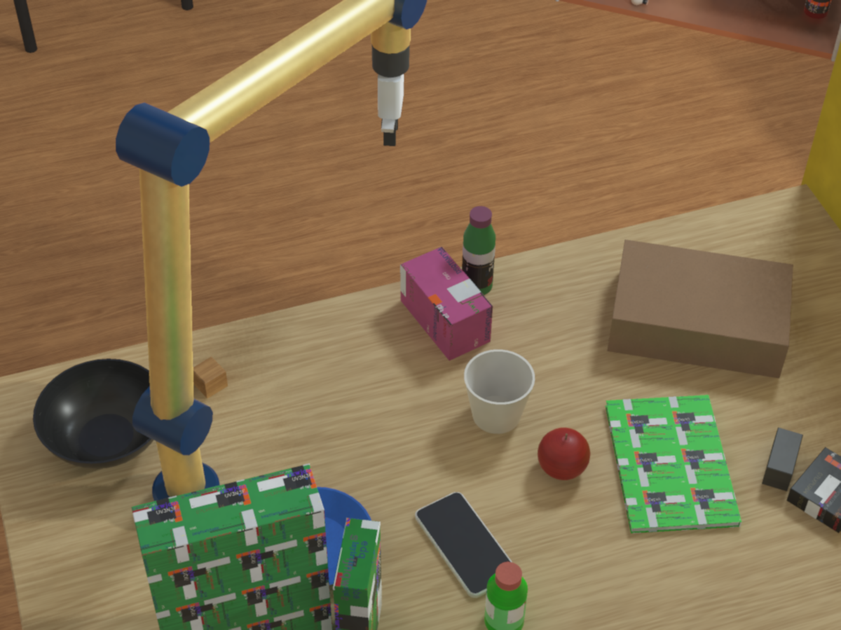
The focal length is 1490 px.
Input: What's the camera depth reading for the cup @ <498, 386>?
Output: 6.5 feet
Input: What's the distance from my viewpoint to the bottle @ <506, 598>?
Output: 5.5 feet
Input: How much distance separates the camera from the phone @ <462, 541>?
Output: 6.0 feet
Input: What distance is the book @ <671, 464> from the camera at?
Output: 6.2 feet
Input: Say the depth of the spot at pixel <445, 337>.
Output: 6.6 feet
